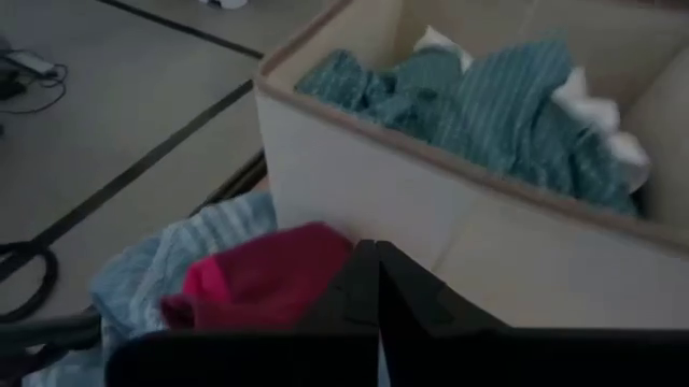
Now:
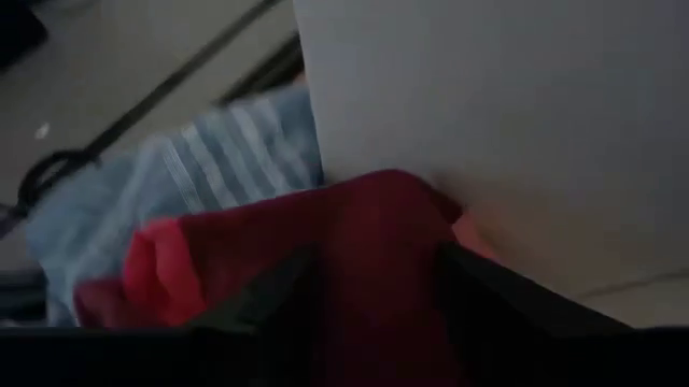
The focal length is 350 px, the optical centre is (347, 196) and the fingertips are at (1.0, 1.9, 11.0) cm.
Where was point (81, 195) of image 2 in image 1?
[128, 261]
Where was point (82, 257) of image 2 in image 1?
[136, 296]
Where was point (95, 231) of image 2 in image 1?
[141, 281]
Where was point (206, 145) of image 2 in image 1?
[207, 227]
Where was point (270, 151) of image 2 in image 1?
[247, 231]
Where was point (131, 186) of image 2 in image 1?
[161, 254]
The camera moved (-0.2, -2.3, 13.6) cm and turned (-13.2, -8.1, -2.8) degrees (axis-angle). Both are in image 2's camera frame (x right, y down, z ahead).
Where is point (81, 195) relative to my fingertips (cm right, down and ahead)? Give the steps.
In image 1: (128, 261)
Lens distortion: small
With the camera's turn undone = (128, 261) rotated by (13.2, 8.1, 2.8) degrees = (193, 169)
Parallax in x = 193 − 81 = 112 px
Pixels from centre = 193 − 347 = -154 px
Depth = (focal length × move right − pixels from centre × move ahead) ÷ parallax = (350 × (-0.2) − (-154) × 13.6) ÷ 112 = (-70 − (-2094.4)) ÷ 112 = 2024.4 ÷ 112 = 18.1 cm
Right of the camera ≈ -14.0 cm
Down from the camera ≈ -0.1 cm
Offset = (right, down, depth) − fingertips = (-14.0, -0.1, 18.1) − (1.0, 1.9, 11.0) = (-15.0, -2.0, 7.1) cm
Would the fingertips close on that exact spot? no
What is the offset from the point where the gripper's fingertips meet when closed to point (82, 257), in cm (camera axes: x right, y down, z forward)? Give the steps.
In image 1: (136, 296)
Lens distortion: small
With the camera's turn undone = (136, 296) rotated by (13.2, 8.1, 2.8) degrees = (202, 201)
Parallax in x = 202 − 82 = 120 px
Pixels from centre = 202 − 347 = -145 px
Depth = (focal length × move right − pixels from centre × move ahead) ÷ parallax = (350 × (-0.2) − (-145) × 13.6) ÷ 120 = (-70 − (-1972)) ÷ 120 = 1902 ÷ 120 = 15.8 cm
Right of the camera = (x − centre x) × depth ÷ focal length = (82 − 347) × 15.8 ÷ 350 = -12.0 cm
Down from the camera = (y − centre y) × depth ÷ focal length = (257 − 196) × 15.8 ÷ 350 = 2.8 cm
Offset = (right, down, depth) − fingertips = (-12.0, 2.8, 15.8) − (1.0, 1.9, 11.0) = (-13.0, 0.9, 4.8) cm
Would the fingertips close on that exact spot? no
